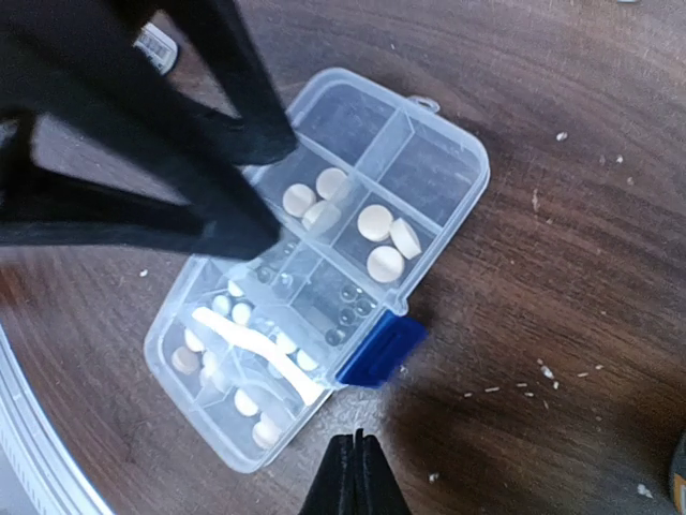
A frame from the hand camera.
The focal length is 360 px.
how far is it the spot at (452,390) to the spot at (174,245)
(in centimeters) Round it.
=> 9 cm
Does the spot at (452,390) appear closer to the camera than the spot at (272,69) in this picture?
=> yes
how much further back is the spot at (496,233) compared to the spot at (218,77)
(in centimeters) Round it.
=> 2 cm
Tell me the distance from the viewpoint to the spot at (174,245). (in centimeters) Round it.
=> 8 cm
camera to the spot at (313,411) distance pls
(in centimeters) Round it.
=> 11 cm
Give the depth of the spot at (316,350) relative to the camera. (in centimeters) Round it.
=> 11 cm
